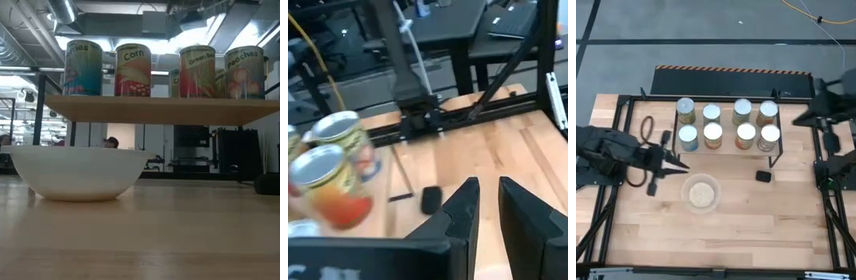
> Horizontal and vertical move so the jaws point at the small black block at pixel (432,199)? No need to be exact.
Shift it 8 centimetres to the left and 23 centimetres down.
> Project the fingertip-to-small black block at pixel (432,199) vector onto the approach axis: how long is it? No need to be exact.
35 centimetres in the pointing direction.
